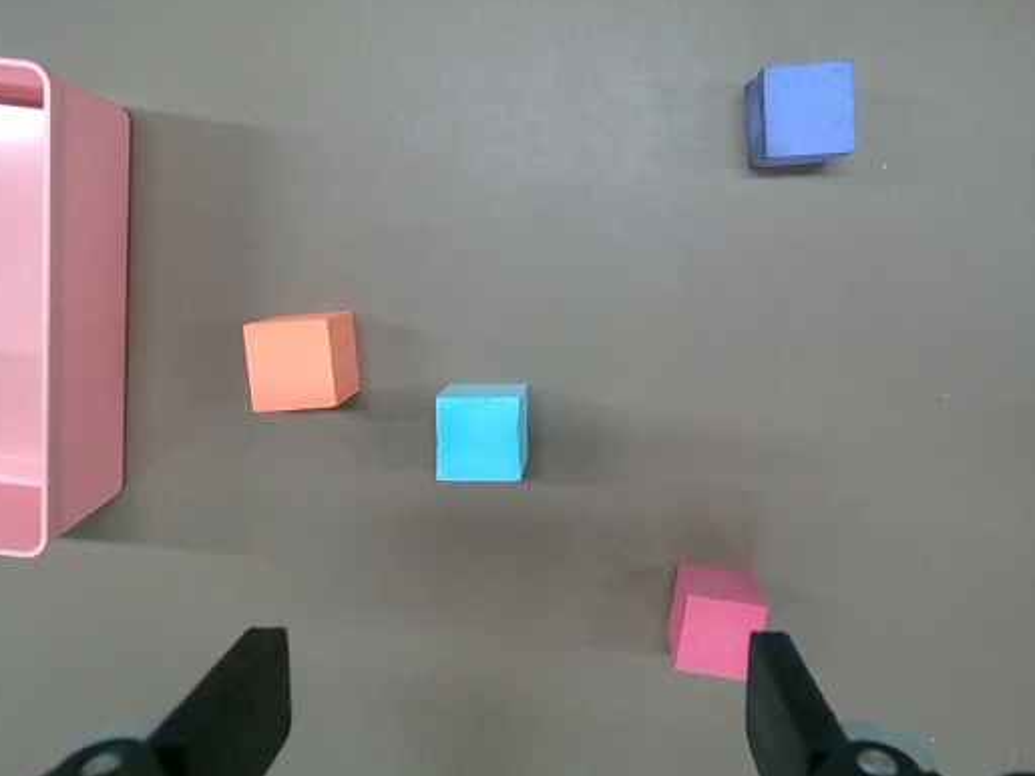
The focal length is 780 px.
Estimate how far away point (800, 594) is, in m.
0.618
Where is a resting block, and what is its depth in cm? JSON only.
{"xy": [718, 606], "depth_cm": 55.3}
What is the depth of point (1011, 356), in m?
0.588
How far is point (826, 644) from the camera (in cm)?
62.4
